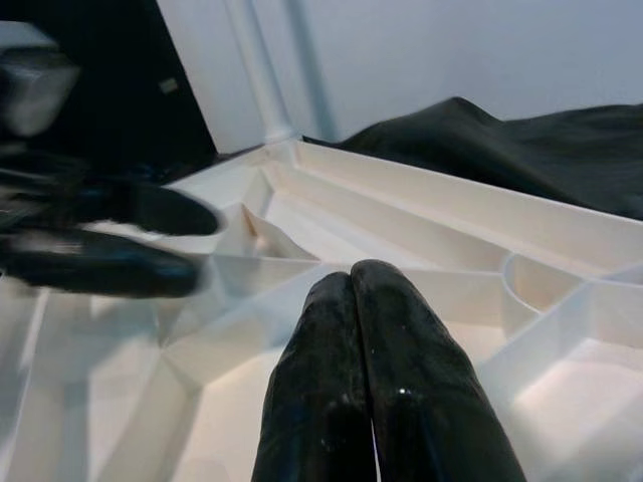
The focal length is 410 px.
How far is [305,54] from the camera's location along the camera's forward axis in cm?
70.9

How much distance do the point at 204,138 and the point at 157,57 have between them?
0.186 meters

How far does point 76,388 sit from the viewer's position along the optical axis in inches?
7.30

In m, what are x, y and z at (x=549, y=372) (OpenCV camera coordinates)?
(0.077, 0.046, 0.137)

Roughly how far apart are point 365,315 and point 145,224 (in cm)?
18.0

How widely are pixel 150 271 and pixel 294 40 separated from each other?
0.653 meters

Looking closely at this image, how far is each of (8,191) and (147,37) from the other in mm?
800

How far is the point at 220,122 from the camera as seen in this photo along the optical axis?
852mm

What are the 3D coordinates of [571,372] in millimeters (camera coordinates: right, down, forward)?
(83, 45, 135)

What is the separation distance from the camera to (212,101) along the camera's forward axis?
2.778ft

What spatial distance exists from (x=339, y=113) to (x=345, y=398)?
2.311 feet

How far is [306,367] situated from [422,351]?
18 millimetres

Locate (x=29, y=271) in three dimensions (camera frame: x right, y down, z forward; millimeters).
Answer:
(-111, 13, 154)

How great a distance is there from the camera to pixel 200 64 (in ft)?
2.731

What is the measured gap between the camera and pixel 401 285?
77 millimetres

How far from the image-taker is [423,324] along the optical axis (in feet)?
0.222

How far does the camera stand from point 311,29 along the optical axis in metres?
0.683

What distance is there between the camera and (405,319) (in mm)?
67
